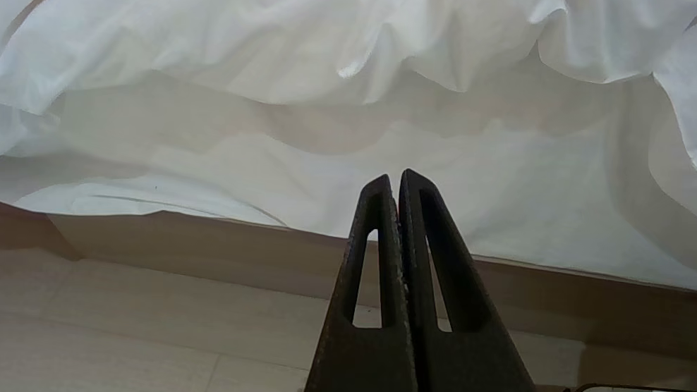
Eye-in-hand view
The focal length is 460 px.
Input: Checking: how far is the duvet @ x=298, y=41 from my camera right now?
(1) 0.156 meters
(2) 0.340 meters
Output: (2)
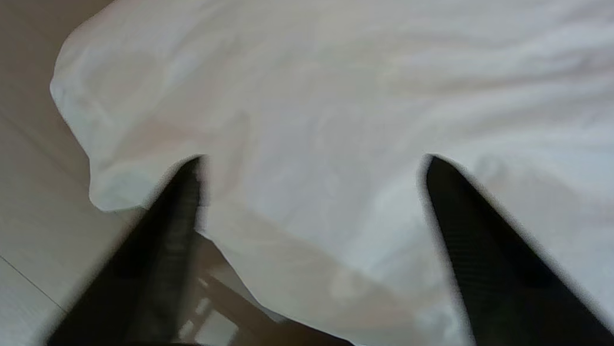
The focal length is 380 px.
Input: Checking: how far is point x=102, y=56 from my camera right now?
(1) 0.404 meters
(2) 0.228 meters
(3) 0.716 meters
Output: (1)
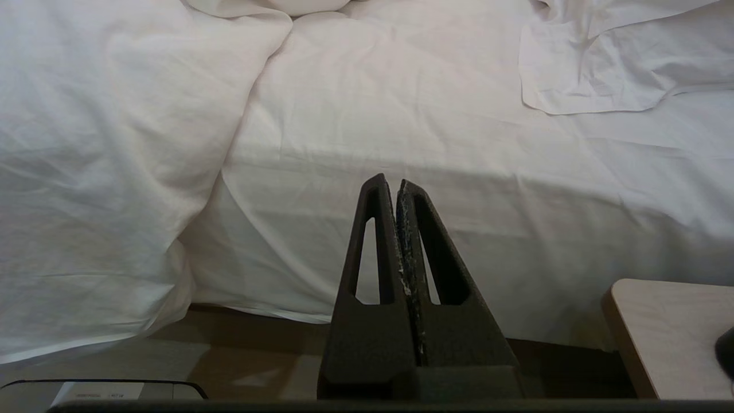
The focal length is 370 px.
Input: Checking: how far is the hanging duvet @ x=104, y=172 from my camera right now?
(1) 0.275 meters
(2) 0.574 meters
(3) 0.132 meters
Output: (1)
